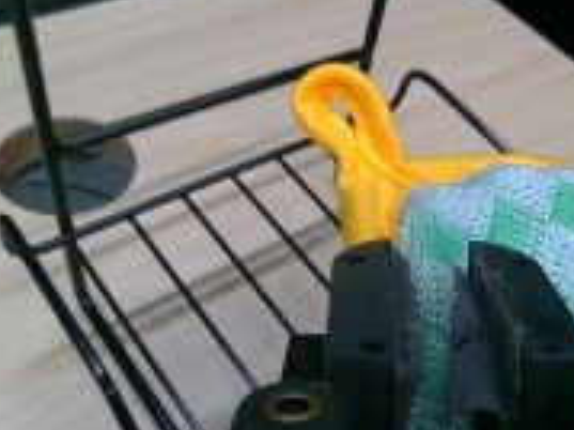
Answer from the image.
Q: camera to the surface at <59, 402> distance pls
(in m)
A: Looks like 0.206 m.
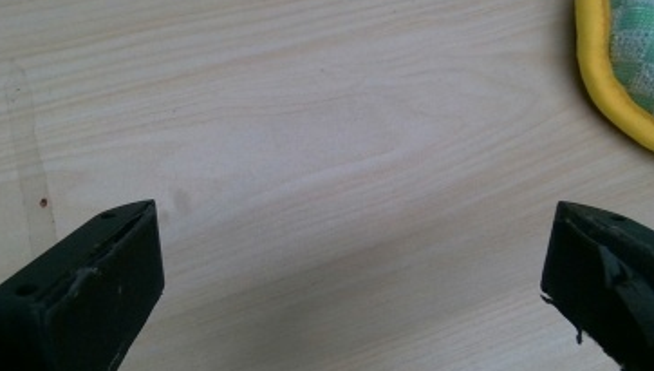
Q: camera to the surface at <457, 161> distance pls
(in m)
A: Looks like 0.164 m.
